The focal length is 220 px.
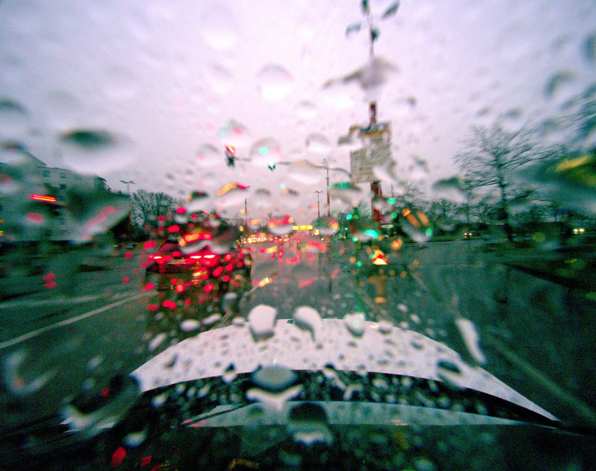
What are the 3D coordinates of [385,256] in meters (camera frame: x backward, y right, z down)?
(-9.38, 3.50, 0.94)

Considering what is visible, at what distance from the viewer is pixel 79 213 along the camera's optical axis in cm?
5593

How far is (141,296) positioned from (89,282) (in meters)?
5.81

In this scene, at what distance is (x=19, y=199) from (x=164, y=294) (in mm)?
72591

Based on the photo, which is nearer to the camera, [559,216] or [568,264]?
[568,264]

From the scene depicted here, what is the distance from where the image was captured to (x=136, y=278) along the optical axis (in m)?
4.79

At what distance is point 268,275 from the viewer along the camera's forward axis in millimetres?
8852

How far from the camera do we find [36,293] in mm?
6598

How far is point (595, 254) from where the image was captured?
12.0m

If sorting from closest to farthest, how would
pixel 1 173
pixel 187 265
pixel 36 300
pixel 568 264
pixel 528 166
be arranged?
pixel 187 265 < pixel 36 300 < pixel 568 264 < pixel 528 166 < pixel 1 173

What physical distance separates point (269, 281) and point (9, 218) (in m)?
77.1

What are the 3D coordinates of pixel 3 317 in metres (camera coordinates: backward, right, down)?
(-4.56, -6.11, 1.67)

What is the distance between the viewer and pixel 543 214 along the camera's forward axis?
48.4 feet

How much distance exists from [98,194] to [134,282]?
76.4 meters

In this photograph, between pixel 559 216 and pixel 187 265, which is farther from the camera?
pixel 559 216

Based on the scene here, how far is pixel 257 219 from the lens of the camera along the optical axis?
149 ft

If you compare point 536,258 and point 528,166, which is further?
point 528,166

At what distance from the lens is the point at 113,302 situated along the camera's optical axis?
4.61 m

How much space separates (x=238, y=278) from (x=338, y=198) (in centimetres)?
788

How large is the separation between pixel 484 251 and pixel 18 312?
78.1ft

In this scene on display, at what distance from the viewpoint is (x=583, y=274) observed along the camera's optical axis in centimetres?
674

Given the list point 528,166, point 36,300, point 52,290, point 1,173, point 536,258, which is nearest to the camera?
point 36,300

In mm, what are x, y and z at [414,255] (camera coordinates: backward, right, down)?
(-8994, 4544, 834)
